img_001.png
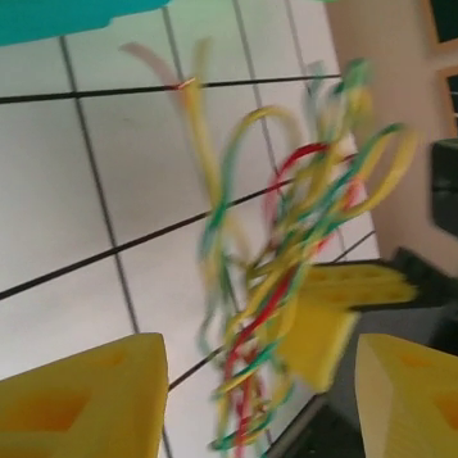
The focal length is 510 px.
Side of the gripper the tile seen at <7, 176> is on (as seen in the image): left
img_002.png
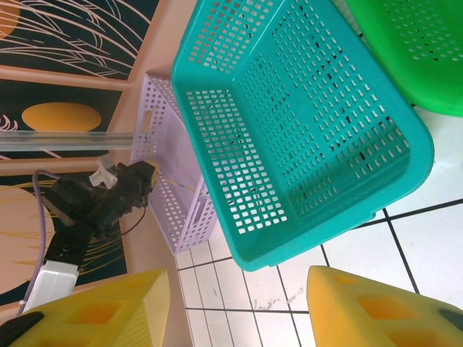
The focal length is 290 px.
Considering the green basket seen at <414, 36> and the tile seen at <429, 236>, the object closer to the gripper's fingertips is the green basket.
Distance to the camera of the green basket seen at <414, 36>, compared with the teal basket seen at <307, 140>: closer.
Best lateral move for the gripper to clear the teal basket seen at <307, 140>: left.
